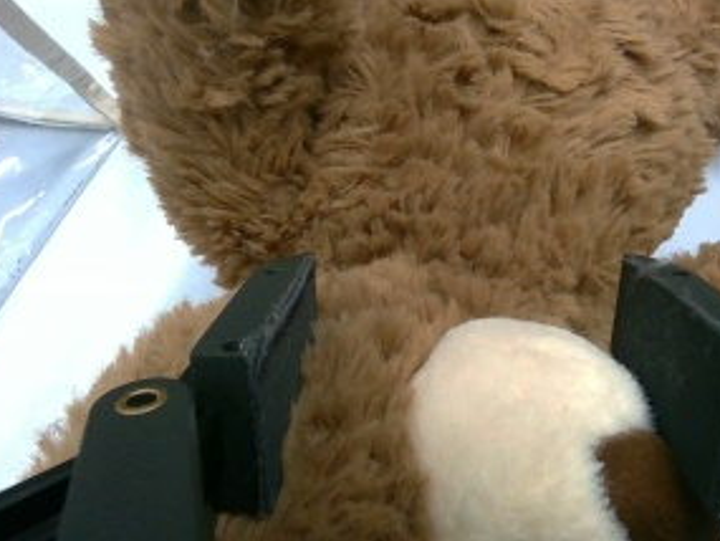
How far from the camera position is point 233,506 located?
0.246 ft

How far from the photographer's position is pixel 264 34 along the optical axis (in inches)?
5.19

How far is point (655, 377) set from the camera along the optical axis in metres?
0.08

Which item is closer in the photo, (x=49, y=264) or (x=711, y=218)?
(x=711, y=218)

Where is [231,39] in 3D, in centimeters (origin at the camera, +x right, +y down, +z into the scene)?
(-3.0, -5.4, 13.0)

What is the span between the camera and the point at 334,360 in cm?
9.4

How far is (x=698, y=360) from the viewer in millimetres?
70

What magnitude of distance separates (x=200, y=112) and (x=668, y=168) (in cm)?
13.6

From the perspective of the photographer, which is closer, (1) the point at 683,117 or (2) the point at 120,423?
(2) the point at 120,423

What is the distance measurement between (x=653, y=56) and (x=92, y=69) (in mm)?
295

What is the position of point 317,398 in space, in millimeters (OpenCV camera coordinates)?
(-7, 21, 92)

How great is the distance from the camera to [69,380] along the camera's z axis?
21.4 centimetres

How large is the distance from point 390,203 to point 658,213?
82mm

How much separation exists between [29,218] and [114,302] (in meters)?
0.07

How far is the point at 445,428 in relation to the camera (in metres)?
0.09

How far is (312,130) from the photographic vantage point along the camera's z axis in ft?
0.51

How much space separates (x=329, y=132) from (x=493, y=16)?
0.195 feet

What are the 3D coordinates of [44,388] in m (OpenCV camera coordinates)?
(-0.115, 0.043, 0.214)

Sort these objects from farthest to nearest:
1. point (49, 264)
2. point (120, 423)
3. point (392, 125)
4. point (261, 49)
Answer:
point (49, 264) > point (392, 125) > point (261, 49) > point (120, 423)

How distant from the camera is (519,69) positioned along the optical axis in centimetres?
15.5

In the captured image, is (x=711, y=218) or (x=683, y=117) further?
(x=711, y=218)

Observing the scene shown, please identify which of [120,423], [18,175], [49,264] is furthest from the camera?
[18,175]

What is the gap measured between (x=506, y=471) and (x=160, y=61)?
124 mm
